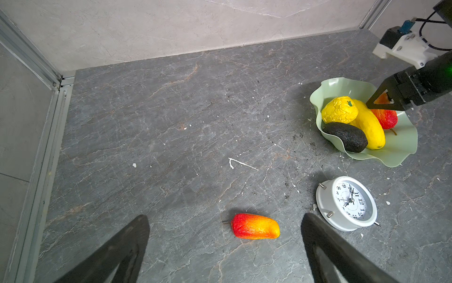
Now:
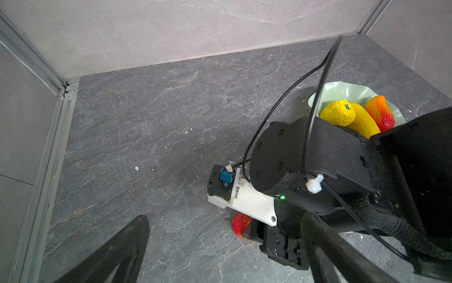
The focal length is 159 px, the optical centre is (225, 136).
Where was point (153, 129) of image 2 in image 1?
[151, 125]
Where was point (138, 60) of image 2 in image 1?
[135, 54]
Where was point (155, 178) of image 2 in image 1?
[154, 175]
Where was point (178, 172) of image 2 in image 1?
[177, 169]
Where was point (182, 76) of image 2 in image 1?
[181, 71]
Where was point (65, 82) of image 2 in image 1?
[59, 76]
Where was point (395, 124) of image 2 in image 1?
[397, 120]
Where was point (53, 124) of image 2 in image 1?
[48, 119]
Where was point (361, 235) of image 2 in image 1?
[362, 233]
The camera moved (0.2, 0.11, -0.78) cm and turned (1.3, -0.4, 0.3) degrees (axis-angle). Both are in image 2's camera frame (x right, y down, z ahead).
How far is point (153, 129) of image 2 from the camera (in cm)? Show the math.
Match in image 1: (151, 125)
Lens distortion: small
Corrected for the turn = (151, 125) rotated by (-1.3, 0.4, -0.3) degrees = (152, 129)
Disparity in x = 152 - 153 = -1 px, too small to triangulate
Depth ~ 39.5 cm
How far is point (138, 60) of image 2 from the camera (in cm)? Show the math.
Match in image 1: (135, 54)
Lens distortion: small, but non-square pixels can throw off triangulation
Depth ~ 50.2 cm
